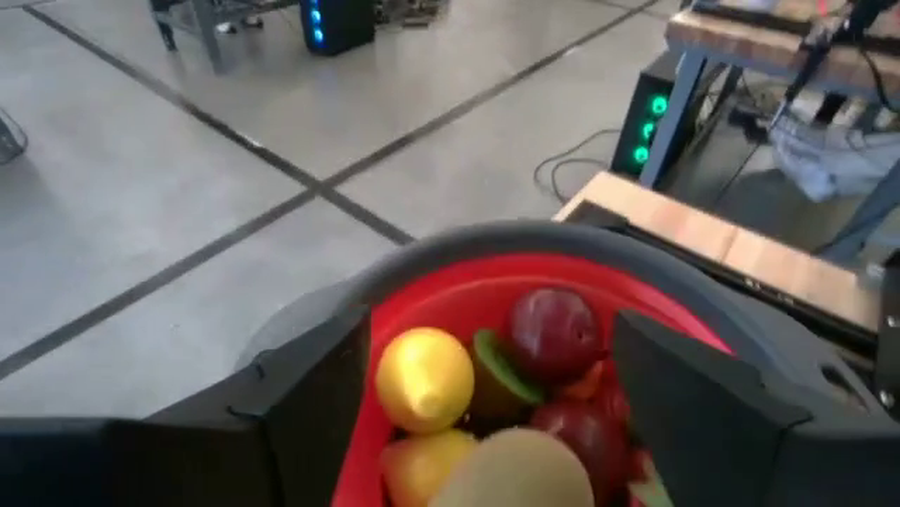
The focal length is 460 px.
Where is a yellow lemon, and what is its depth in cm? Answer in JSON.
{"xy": [426, 373], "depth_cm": 18.3}
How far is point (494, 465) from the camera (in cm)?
14.5
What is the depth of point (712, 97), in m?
2.318
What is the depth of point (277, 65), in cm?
284.3
